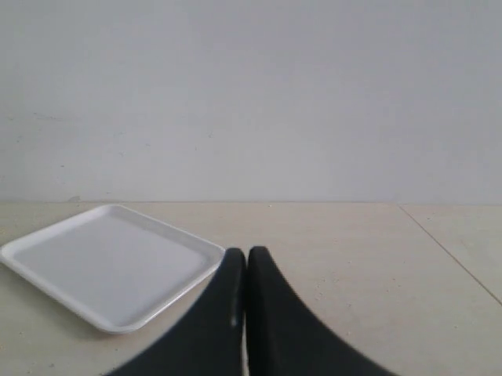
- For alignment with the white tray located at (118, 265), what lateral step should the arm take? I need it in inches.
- I'd say 6.6 in to the left.
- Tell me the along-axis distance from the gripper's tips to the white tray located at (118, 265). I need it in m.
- Close to 0.333 m.
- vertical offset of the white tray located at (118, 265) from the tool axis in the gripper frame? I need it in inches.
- The gripper should go 8.7 in down.
